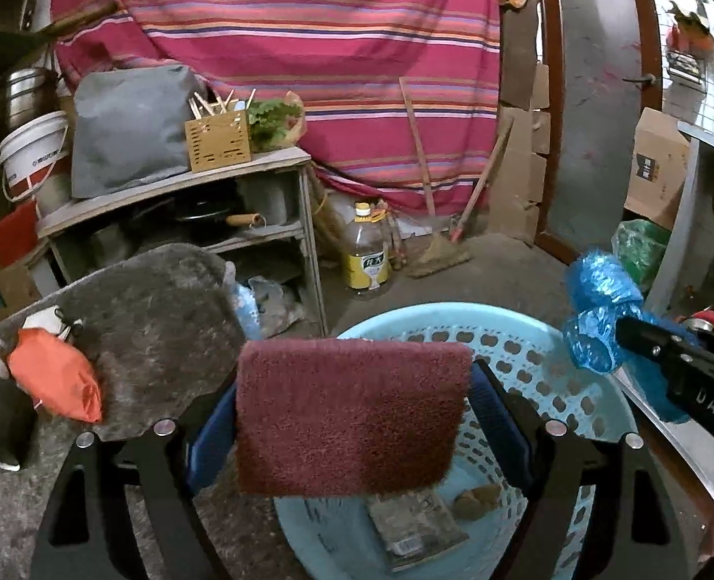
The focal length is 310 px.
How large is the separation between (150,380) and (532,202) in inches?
64.67

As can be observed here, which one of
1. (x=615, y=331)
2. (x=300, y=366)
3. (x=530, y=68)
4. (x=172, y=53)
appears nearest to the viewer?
(x=300, y=366)

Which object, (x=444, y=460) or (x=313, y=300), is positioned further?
(x=313, y=300)

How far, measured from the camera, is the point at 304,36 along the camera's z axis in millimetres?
790

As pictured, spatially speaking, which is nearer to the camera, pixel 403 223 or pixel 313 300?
pixel 313 300

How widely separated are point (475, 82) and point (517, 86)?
25.7 cm

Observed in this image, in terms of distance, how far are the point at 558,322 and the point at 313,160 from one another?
3.588 feet

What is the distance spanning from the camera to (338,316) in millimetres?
1046

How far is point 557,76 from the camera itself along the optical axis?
928mm

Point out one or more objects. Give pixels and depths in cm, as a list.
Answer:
- basket (605, 406): 17.1 cm

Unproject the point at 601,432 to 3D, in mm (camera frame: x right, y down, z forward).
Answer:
(189, 112, 165)

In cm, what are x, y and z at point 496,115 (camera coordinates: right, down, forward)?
(66.5, -82.9, 119.8)

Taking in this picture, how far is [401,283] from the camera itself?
1.188m

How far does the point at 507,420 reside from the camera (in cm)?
7.4

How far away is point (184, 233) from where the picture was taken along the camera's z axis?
715mm

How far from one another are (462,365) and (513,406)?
2.8 cm

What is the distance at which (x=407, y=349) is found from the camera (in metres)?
0.100

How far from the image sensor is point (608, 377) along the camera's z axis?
0.175m
